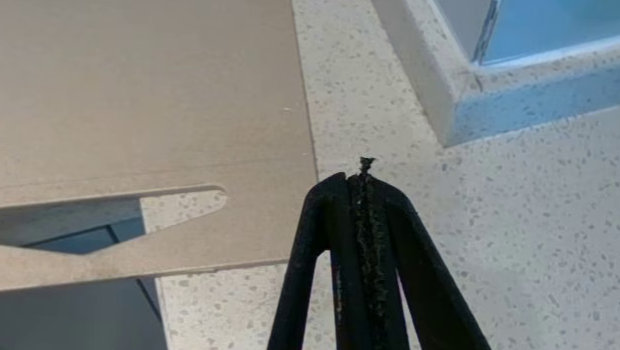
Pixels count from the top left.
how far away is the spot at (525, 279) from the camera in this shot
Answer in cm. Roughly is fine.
about 34 cm
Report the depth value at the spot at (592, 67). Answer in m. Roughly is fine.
about 0.36 m
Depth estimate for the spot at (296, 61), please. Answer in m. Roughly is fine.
about 0.41 m
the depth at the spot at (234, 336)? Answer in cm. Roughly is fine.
about 31 cm
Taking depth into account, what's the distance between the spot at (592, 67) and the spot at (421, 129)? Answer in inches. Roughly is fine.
about 4 in
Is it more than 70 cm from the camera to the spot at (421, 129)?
no
